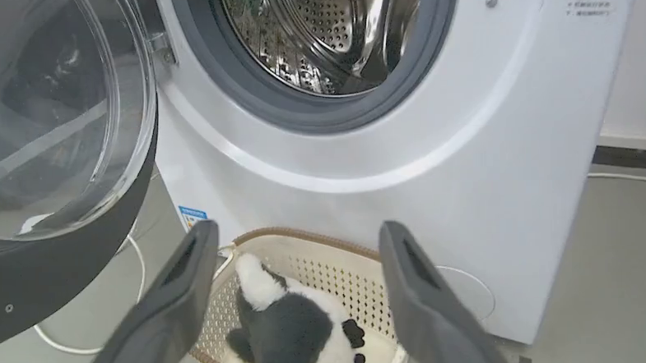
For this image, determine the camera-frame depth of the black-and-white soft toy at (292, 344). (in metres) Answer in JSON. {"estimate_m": 0.49}
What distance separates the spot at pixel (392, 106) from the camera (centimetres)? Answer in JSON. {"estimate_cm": 46}
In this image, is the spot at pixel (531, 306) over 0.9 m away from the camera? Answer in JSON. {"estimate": false}
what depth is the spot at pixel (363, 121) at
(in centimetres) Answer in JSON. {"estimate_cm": 48}
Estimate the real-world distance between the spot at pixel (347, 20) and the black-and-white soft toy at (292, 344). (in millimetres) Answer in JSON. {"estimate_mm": 603}
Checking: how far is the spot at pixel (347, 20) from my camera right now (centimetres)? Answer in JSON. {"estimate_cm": 80}
